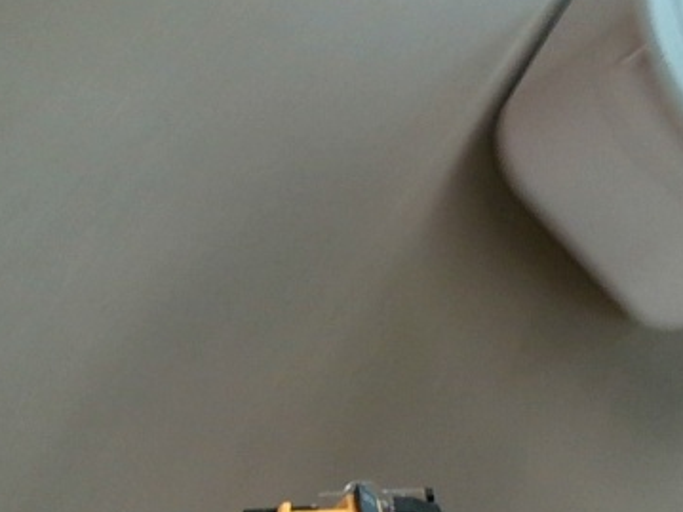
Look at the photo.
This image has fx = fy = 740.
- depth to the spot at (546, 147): 0.417m
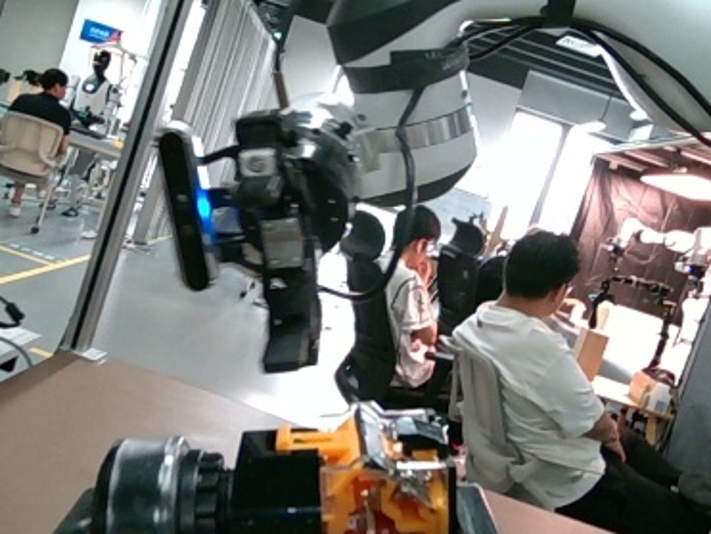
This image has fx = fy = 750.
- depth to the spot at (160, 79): 1.249m
